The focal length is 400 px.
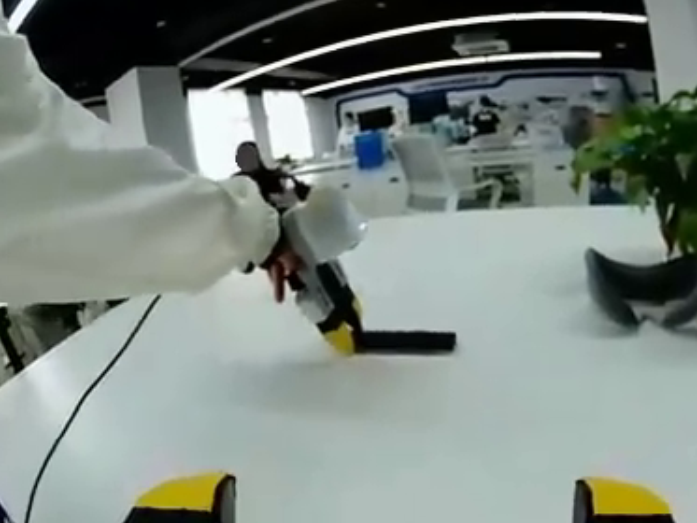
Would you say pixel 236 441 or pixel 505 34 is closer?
pixel 236 441

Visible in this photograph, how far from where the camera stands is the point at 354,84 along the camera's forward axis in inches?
198.68

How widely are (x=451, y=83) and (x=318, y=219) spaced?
5.087 metres

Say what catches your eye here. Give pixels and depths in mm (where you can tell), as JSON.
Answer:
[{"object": "white sleeve", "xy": [25, 185]}, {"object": "remote", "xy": [400, 340], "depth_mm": 450}, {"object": "dark cable", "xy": [79, 406]}]

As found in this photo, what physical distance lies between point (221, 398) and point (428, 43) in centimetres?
523.9

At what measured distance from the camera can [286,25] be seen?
366.1 centimetres

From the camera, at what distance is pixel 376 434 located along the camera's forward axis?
321 millimetres

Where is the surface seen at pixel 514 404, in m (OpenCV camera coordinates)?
(0.147, 0.128, 0.314)

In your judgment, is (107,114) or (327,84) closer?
(107,114)

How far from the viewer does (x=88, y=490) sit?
28.7 cm

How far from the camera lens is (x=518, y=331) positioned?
0.429m

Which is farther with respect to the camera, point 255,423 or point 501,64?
point 501,64

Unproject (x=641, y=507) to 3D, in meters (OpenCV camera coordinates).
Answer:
(0.072, 0.061, 0.064)

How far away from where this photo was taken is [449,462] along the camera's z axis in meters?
0.270

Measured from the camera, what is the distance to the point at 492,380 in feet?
1.167

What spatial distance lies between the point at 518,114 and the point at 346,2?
256.8 cm

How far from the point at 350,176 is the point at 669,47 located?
9.252ft

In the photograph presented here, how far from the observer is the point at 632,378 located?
0.963 ft
